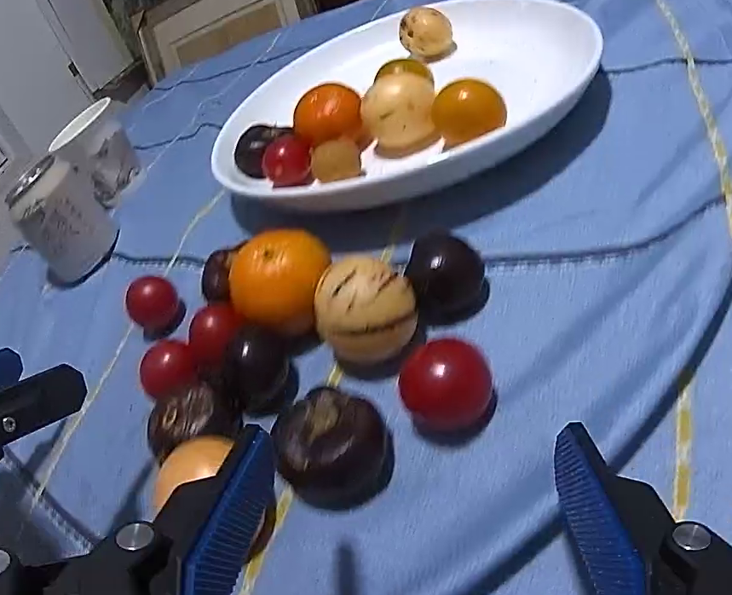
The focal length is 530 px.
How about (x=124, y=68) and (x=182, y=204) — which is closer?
(x=182, y=204)

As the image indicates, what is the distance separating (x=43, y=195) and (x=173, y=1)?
1385 mm

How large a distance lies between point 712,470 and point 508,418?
0.069m

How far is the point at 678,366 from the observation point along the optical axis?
137 mm

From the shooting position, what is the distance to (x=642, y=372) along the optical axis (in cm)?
14.3

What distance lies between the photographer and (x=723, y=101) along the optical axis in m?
0.211

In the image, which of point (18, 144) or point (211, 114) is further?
point (18, 144)

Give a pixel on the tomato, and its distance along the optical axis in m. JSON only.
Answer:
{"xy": [446, 385], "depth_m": 0.157}

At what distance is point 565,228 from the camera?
0.692 ft

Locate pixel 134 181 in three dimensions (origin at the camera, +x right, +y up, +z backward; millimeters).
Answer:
(-217, 107, -446)

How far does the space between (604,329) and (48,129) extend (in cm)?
160.2

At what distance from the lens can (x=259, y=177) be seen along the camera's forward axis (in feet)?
1.038

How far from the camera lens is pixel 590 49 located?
0.818ft

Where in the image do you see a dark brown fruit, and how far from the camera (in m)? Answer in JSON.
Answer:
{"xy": [331, 445], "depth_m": 0.162}

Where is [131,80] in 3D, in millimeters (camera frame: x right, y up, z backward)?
(-792, 711, -1514)

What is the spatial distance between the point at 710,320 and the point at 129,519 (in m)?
0.240

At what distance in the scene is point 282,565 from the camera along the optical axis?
6.34 inches

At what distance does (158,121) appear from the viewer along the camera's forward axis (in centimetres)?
58.0

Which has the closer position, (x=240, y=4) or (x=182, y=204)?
(x=182, y=204)

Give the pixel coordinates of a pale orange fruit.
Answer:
(193, 469)
